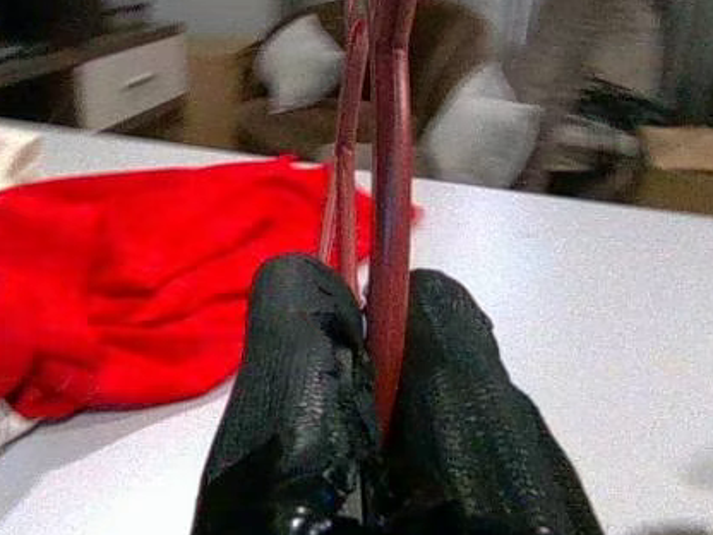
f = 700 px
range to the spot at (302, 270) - 0.084 m
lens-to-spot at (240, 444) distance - 0.063 m
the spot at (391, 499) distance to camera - 0.065 m
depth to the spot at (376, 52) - 0.080 m
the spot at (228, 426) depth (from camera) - 0.066 m
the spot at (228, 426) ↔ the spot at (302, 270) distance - 0.024 m
